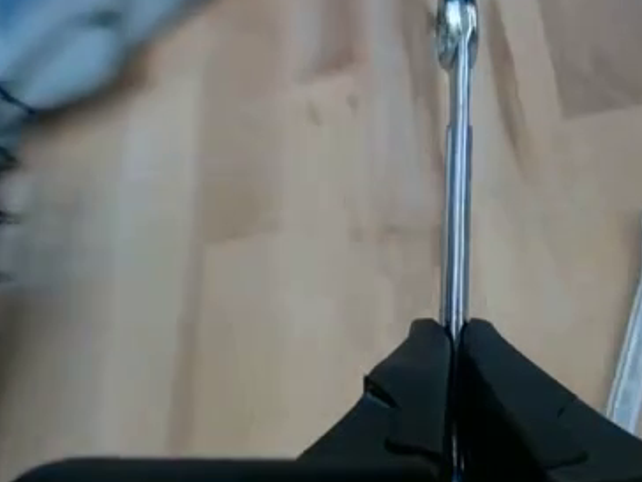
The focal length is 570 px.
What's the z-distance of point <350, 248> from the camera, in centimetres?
Roughly 25.4 centimetres
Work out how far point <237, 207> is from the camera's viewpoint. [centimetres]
Roughly 28.8 centimetres
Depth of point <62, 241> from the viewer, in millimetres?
Roughly 326 millimetres
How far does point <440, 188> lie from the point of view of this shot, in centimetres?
Roughly 24.7 centimetres
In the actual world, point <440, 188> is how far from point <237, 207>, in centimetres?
Roughly 10.2 centimetres
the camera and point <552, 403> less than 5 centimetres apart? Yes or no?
No
